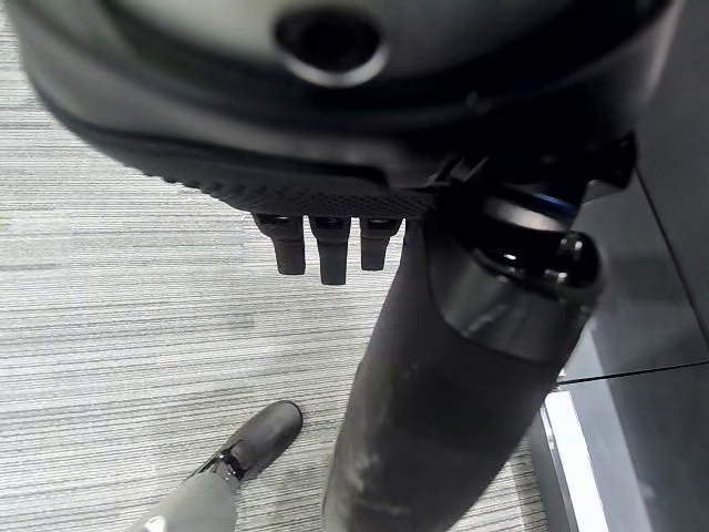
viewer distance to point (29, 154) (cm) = 61.7
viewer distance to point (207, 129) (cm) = 5.8
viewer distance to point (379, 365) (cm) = 9.5
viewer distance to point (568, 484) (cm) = 49.7
